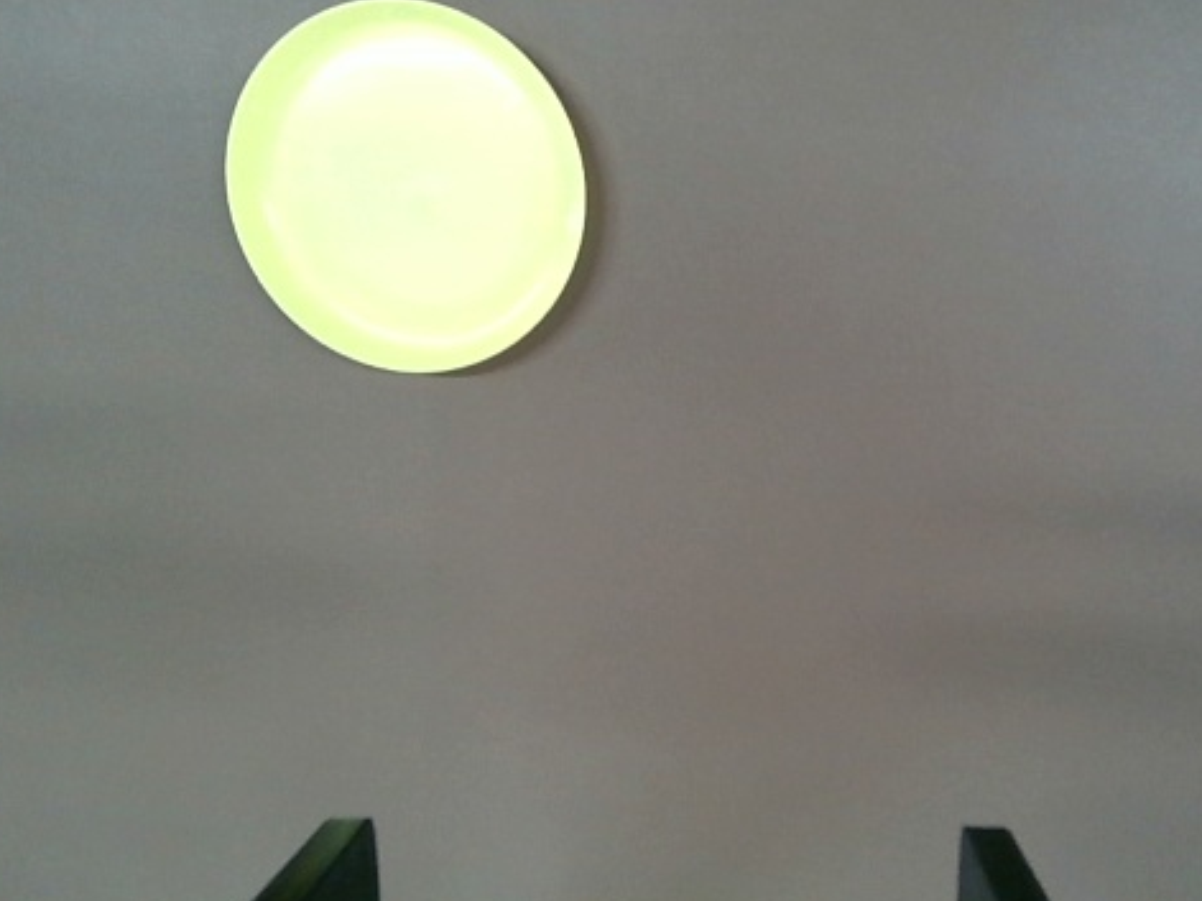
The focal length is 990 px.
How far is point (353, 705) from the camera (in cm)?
59.8
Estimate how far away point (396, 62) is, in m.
0.495
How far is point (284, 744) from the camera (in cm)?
60.5
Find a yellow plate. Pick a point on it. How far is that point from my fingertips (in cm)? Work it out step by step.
Where the fingertips would meet: pixel (678, 851), depth ~ 16.4 cm
Yellow plate: pixel (407, 167), depth ~ 51.1 cm
Forward = object depth - fingertip depth = 51.1 - 16.4 = 34.7 cm
Right of the fingertips ~ -16.4 cm
Down from the fingertips ~ -22.8 cm
Total distance = sqrt(forward**2 + right**2 + down**2) = sqrt(34.7**2 + (-16.4)**2 + (-22.8)**2) = 44.6 cm
